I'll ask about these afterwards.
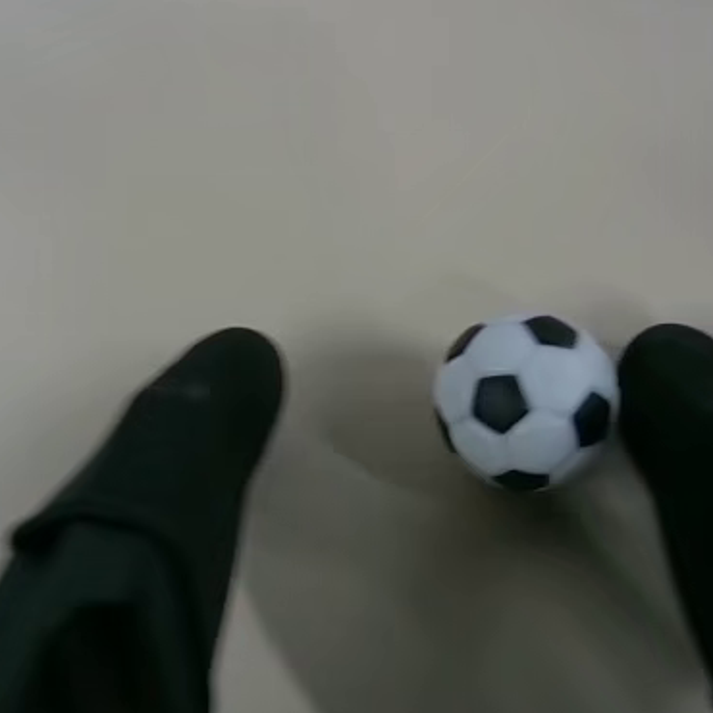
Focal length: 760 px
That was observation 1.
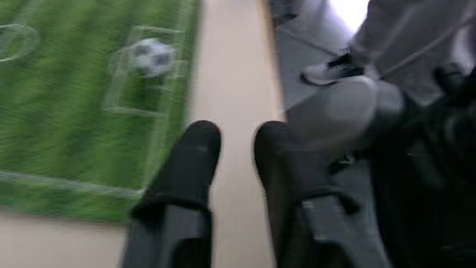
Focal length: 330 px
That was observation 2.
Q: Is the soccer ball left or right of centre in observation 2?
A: left
